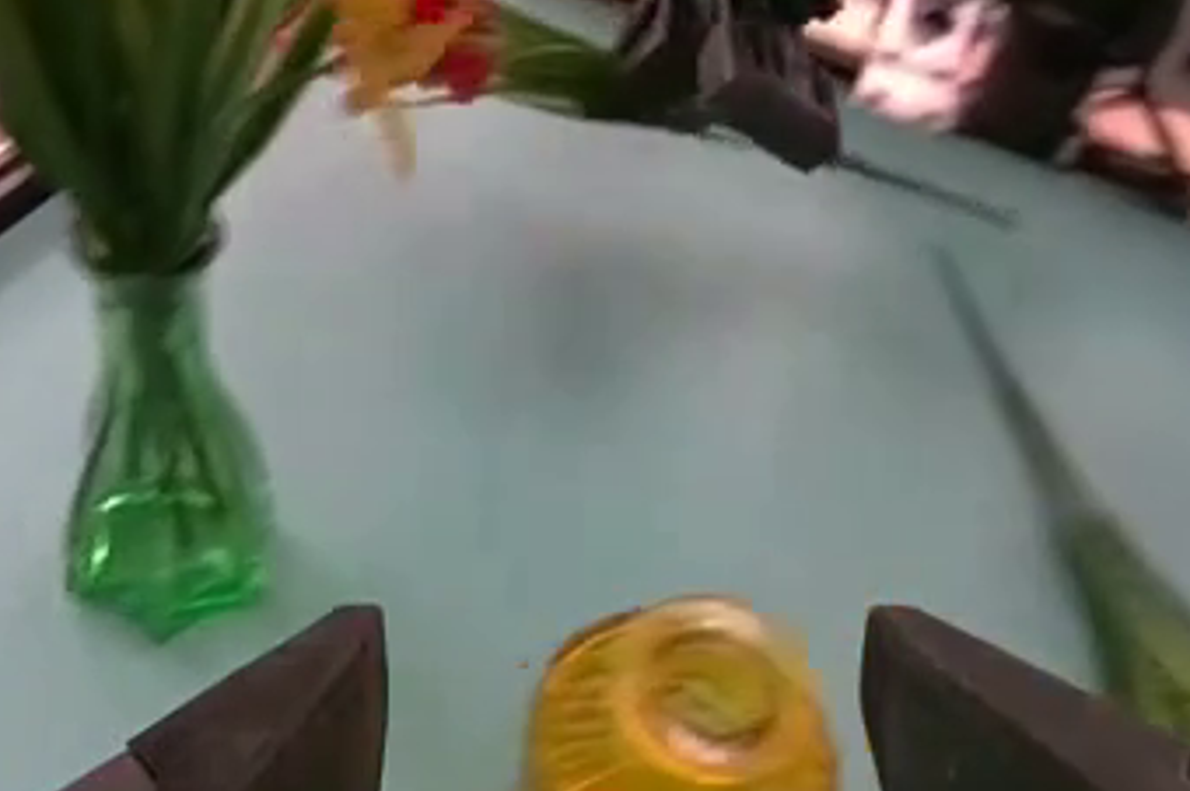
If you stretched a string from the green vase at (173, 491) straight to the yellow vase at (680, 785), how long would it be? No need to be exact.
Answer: 166 millimetres
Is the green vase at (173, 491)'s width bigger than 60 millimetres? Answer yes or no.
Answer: no
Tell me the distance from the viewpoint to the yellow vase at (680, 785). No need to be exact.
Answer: 230 millimetres
